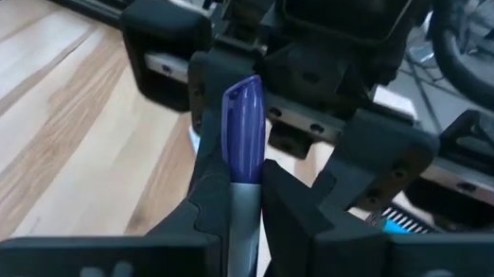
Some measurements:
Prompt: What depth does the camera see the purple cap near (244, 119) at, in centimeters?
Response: 10.2 centimeters

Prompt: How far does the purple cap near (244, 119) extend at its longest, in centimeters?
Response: 3.5 centimeters

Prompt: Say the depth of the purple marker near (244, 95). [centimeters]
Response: 10.4 centimeters

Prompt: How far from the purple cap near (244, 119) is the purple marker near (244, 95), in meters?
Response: 0.008 meters

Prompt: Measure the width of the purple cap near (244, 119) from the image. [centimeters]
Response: 1.4 centimeters

